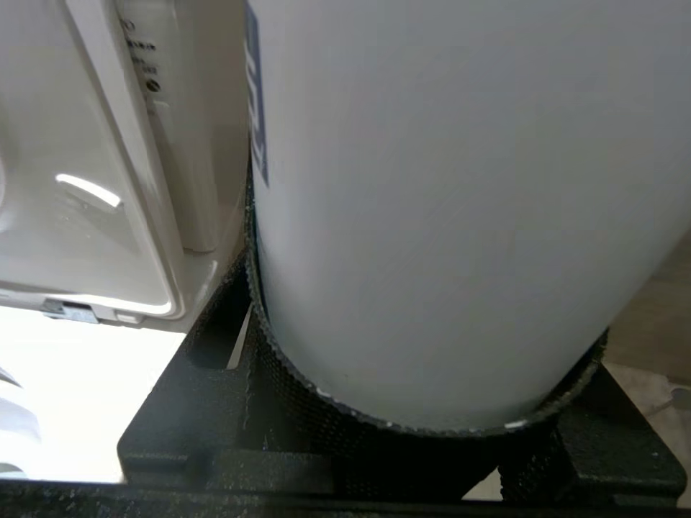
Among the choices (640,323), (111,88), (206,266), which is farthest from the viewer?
(640,323)

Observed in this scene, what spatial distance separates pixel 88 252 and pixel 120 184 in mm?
97

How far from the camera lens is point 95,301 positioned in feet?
1.381

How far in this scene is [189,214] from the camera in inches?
15.88

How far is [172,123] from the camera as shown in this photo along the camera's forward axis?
0.332 m

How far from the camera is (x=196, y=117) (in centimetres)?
34.9

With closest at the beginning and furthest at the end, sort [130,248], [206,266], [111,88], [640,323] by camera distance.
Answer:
[111,88] < [130,248] < [206,266] < [640,323]

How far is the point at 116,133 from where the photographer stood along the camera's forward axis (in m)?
0.283

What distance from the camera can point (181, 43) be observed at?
11.91 inches

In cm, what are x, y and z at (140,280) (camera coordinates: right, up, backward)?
(-17.8, -1.9, -39.2)

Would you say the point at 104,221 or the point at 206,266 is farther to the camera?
the point at 206,266

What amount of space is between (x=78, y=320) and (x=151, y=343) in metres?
0.078

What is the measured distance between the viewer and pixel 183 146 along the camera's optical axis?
35.1 cm

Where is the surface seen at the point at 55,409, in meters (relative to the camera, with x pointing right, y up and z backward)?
(-0.259, -0.135, -0.398)

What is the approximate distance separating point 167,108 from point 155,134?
22 mm

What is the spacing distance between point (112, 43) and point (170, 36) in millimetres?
48

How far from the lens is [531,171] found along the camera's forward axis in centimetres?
4.6

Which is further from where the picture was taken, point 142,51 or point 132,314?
point 132,314

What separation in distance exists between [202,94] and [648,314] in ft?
2.781

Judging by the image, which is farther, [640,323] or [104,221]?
[640,323]

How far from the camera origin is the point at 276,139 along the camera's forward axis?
55 mm

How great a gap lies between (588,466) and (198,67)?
34.2cm

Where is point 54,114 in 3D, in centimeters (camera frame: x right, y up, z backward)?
(-17.2, 8.5, -26.3)
